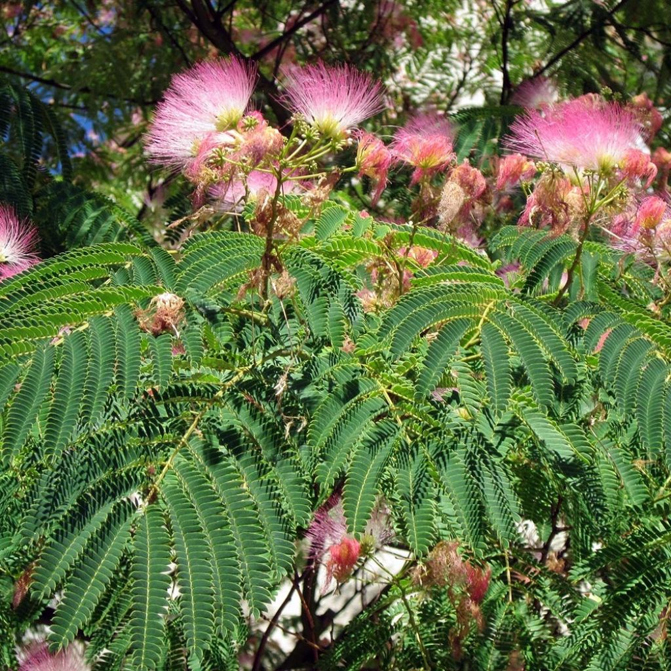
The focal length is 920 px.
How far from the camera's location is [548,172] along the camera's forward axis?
7.84 feet

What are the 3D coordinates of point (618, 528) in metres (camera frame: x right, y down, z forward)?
(0.71, 0.48, 2.30)

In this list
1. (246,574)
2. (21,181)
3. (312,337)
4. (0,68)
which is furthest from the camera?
(0,68)

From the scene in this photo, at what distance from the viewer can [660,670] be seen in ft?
7.60

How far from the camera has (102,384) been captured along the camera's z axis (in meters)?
1.96

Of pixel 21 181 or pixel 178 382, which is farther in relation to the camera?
pixel 21 181

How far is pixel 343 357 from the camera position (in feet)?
7.25

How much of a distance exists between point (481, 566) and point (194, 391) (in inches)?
38.6

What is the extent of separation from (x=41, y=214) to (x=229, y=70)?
4.66 feet

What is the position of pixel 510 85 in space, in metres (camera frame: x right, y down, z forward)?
(0.97, -1.39, 5.12)

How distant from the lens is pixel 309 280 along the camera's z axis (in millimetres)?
2236

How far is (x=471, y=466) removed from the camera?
2.07 meters

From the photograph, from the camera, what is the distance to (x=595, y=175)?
7.88ft

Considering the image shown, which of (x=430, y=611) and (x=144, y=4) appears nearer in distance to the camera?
(x=430, y=611)

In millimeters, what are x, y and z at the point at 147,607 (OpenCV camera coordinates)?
(-358, 516, 1750)

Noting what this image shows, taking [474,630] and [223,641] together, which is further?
[474,630]

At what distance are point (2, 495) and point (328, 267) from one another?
924 mm

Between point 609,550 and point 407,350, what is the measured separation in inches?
30.8

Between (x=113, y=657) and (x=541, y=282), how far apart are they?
1.54 m

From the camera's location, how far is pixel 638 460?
7.97 feet

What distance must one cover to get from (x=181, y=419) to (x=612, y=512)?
3.41 feet

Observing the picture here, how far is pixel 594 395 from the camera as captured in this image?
2.33m

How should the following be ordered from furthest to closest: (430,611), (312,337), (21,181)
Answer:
(21,181) > (430,611) > (312,337)
